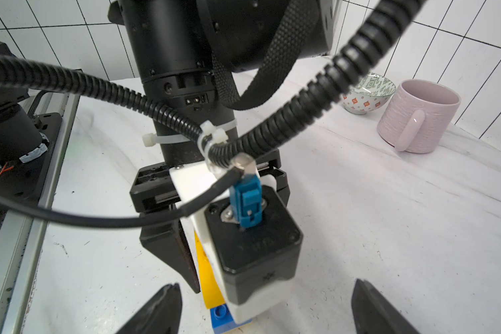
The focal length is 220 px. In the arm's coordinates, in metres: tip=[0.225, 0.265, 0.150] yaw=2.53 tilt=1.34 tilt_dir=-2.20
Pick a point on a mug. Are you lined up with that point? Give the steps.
Mug: pixel (423, 105)
Going straight down, the gripper lands at: (266, 296)
Offset right in the picture ≈ 0.241 m
Offset up in the picture ≈ 0.279 m
Picture right, in the arm's axes = (cos(yaw), sin(yaw)) = (cos(2.53), sin(2.53)) = (-0.819, 0.574)
Picture up, in the arm's axes = (-sin(yaw), cos(yaw)) = (-0.574, -0.819)
Move = offset right * picture right + offset up * picture up = 0.241 * (-0.819, 0.574) + 0.279 * (-0.574, -0.819) = (-0.358, -0.090) m
Target = tip + move = (0.225, 0.265) + (-0.358, -0.090) = (-0.133, 0.175) m
Length of the move = sqrt((-0.358)^2 + (-0.090)^2) = 0.369 m
Lined up (within 0.02 m)? 0.369 >= 0.02, so no
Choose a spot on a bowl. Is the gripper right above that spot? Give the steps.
Bowl: pixel (359, 99)
Going straight down, the gripper lands at: (266, 296)
Offset right in the picture ≈ 0.182 m
Offset up in the picture ≈ 0.364 m
Picture right, in the arm's axes = (cos(yaw), sin(yaw)) = (cos(2.53), sin(2.53)) = (-0.819, 0.574)
Picture up, in the arm's axes = (-sin(yaw), cos(yaw)) = (-0.574, -0.819)
Move = offset right * picture right + offset up * picture up = 0.182 * (-0.819, 0.574) + 0.364 * (-0.574, -0.819) = (-0.358, -0.194) m
Target = tip + move = (0.225, 0.265) + (-0.358, -0.194) = (-0.133, 0.071) m
Length of the move = sqrt((-0.358)^2 + (-0.194)^2) = 0.407 m
Lined up (within 0.02 m)? 0.407 >= 0.02, so no
